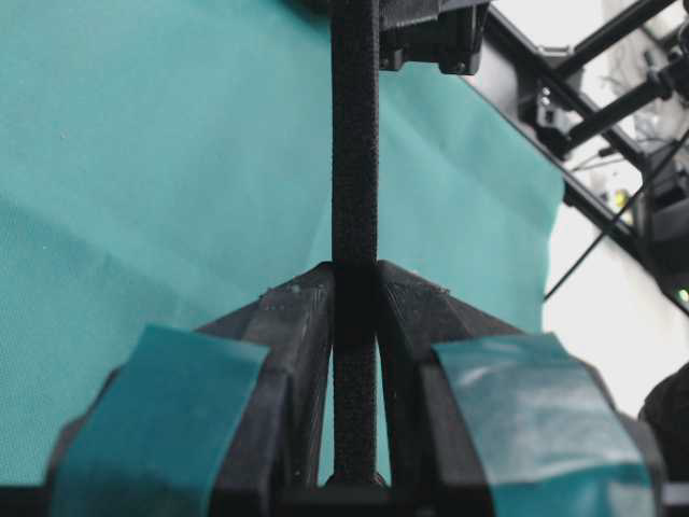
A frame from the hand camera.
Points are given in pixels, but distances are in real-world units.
point (150, 25) ↔ point (216, 125) distance: 3.2 in
depth of point (134, 250): 14.0 in
depth margin point (409, 184) over point (150, 25): 3.9 in
point (452, 220) depth: 21.9 in
Distance (point (78, 232), point (134, 250)): 1.2 in
deeper of point (216, 125) and point (78, 232): point (216, 125)
